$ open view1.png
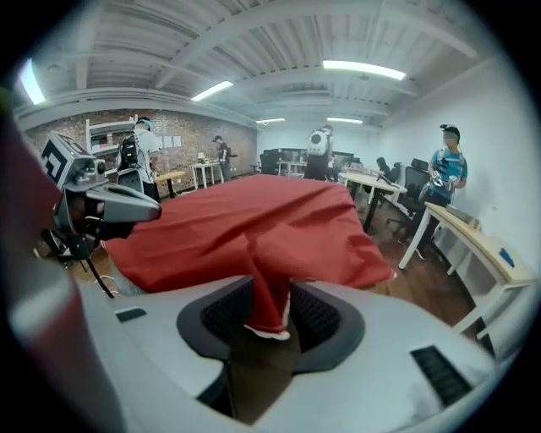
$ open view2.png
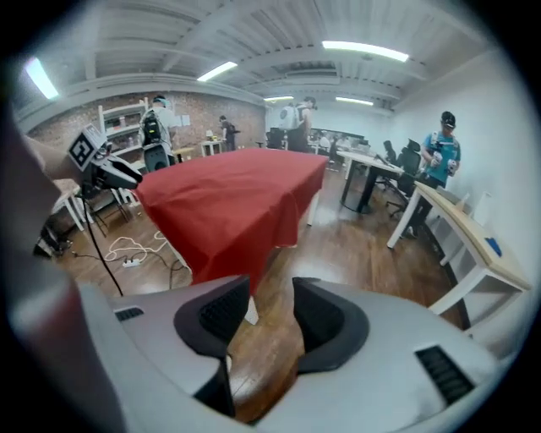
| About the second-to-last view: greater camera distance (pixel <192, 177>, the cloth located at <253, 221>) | pixel <192, 177> |
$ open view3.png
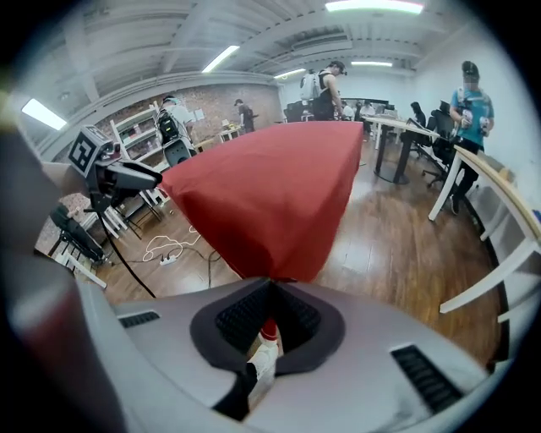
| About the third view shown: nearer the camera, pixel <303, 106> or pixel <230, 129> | pixel <303, 106> |
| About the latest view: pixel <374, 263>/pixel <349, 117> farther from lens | pixel <349, 117> |
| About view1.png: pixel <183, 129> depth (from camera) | 2.81m |
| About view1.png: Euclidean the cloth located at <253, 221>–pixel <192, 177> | 4.15m |
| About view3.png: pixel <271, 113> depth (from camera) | 5.05m |
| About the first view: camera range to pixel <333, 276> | 0.18m |
